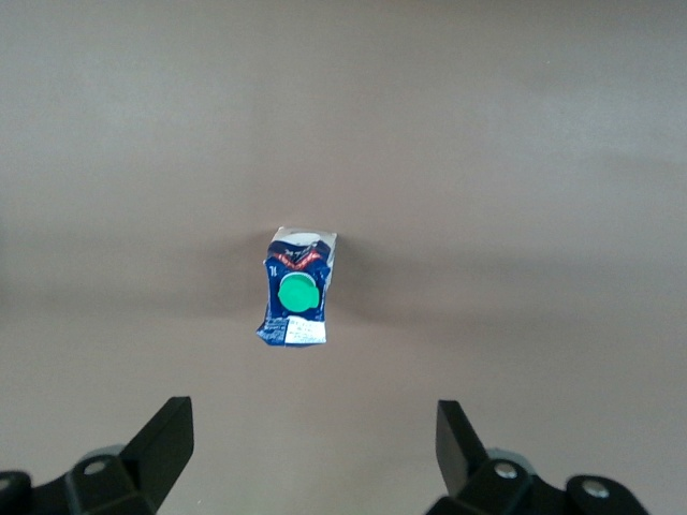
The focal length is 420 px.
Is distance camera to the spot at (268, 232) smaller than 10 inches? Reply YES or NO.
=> NO
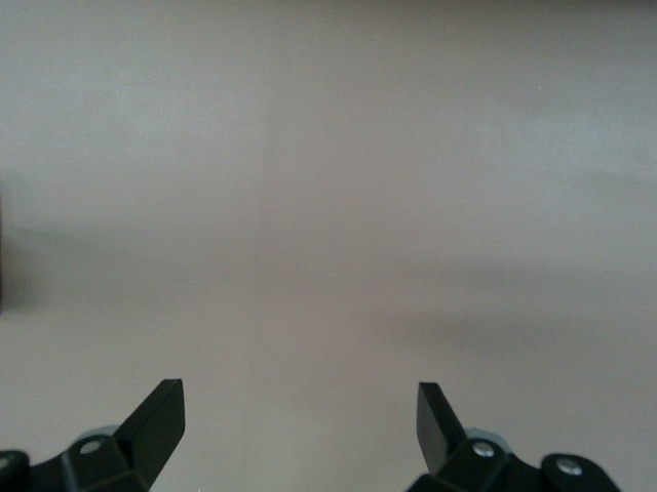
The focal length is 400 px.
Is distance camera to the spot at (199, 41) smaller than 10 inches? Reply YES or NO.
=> NO
